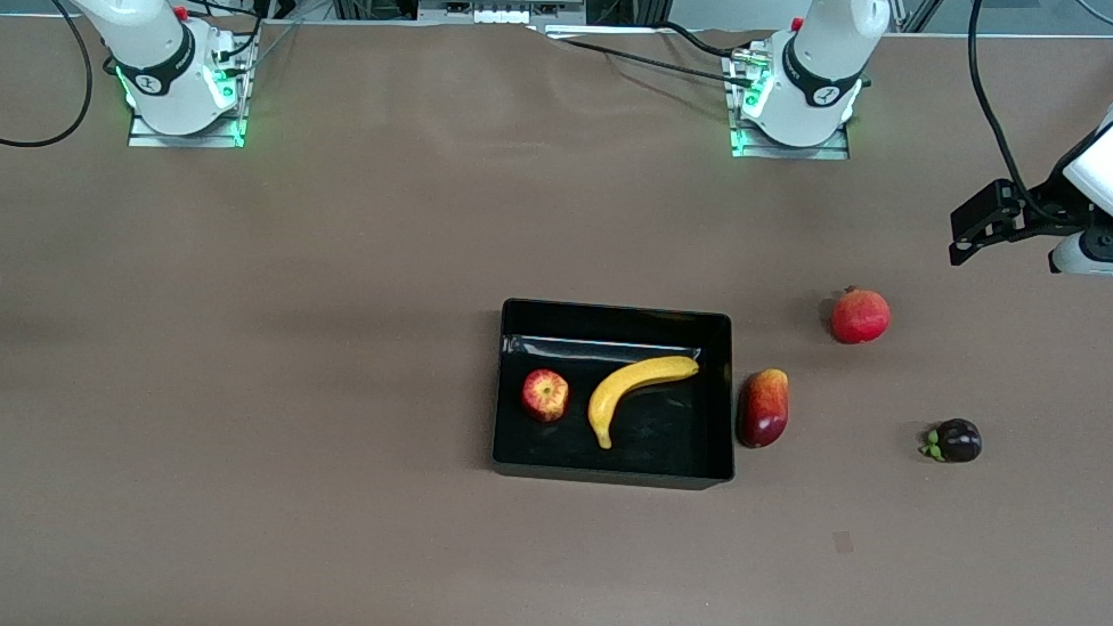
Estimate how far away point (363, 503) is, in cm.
106.5
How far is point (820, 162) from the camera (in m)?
1.244
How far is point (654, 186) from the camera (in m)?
1.233
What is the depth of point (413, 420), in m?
1.102
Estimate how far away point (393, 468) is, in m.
1.081
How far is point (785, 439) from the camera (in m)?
1.080
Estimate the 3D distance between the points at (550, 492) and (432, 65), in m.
0.776
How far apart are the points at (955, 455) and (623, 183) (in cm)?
64.7
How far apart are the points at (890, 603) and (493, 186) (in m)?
0.857
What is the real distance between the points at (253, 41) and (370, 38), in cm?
20.7
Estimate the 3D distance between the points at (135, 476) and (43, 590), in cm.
19.0
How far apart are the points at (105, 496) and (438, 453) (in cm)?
48.0
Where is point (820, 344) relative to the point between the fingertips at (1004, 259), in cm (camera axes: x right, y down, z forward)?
3.6, 4.6, 45.3
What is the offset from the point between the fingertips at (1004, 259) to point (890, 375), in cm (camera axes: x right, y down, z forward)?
13.5, 9.4, 43.8
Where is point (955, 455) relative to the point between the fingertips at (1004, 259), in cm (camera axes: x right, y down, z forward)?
19.6, 21.0, 38.0
